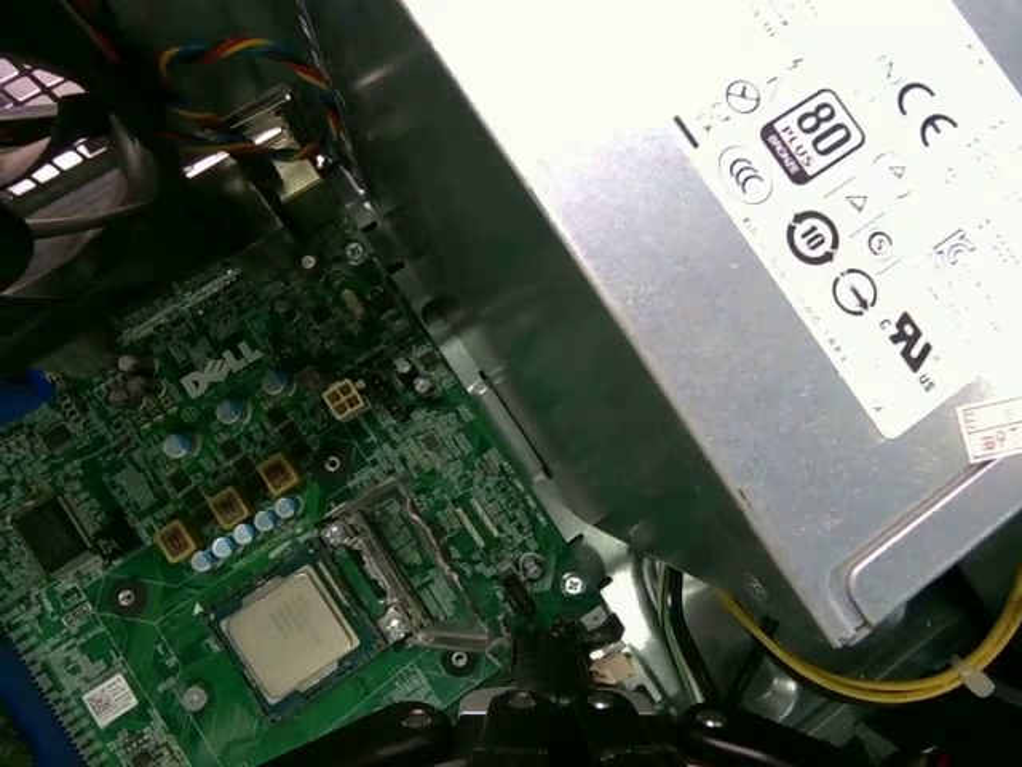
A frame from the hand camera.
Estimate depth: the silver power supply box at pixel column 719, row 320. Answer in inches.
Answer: Looks like 2.9 inches.
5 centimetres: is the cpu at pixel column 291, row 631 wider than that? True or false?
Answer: False.
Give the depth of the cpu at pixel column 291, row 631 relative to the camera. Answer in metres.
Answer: Looks like 0.195 metres.
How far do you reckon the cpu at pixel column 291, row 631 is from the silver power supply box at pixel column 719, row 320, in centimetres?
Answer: Close to 17.4 centimetres.
